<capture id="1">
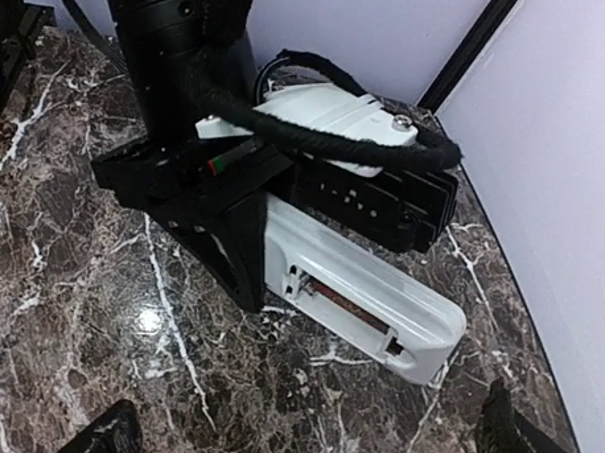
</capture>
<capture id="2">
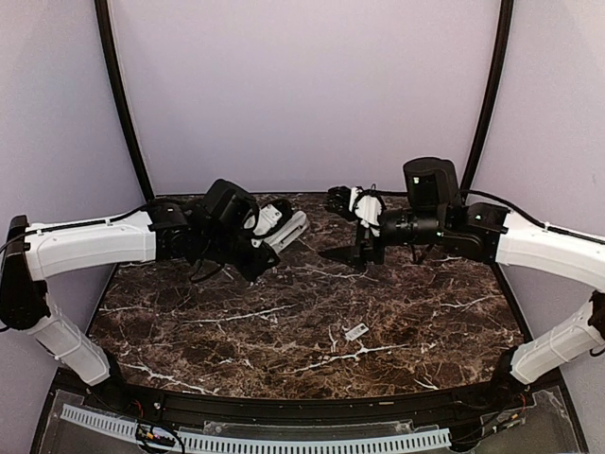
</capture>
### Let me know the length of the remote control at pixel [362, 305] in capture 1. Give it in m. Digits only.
0.093

